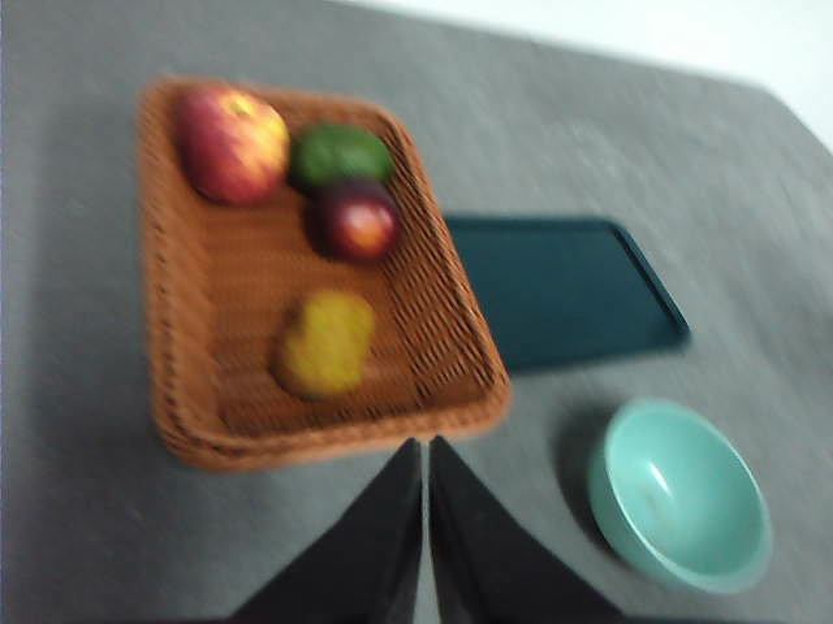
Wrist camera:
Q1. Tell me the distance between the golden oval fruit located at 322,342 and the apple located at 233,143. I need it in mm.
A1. The distance is about 150 mm.

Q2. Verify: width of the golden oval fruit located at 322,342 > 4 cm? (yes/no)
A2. yes

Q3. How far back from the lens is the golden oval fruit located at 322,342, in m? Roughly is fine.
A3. Estimated at 0.33 m.

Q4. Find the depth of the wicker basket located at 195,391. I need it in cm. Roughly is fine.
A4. 31 cm or so.

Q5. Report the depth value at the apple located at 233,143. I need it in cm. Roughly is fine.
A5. Estimated at 38 cm.

